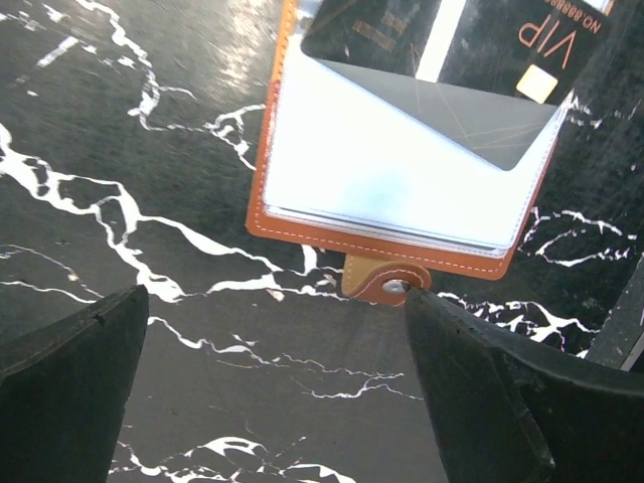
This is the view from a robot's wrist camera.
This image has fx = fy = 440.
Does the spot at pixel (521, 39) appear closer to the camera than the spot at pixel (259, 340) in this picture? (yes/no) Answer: yes
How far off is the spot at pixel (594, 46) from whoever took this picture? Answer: Its depth is about 15.8cm.
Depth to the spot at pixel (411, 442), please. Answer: Somewhere near 21.0cm.
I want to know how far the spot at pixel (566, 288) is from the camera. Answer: I'd say 18.7cm.
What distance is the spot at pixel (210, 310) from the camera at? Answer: About 18.4cm from the camera.
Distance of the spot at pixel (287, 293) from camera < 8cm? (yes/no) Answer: no
